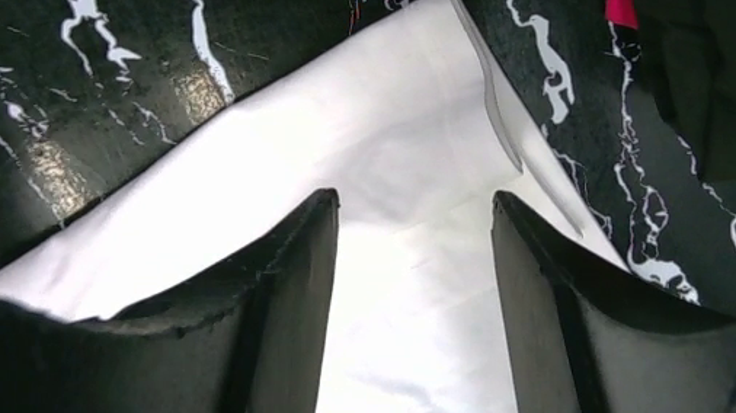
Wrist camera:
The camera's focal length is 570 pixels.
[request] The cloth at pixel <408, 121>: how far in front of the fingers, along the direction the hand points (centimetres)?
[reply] About 8.9 centimetres along the axis.
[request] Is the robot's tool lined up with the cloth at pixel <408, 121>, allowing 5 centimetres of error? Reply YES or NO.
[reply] NO.
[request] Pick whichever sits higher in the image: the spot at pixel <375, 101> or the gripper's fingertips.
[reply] The spot at pixel <375, 101> is higher in the image.
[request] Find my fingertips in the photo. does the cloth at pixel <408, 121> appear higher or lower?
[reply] In the photo, the cloth at pixel <408, 121> appears higher than the fingertips.
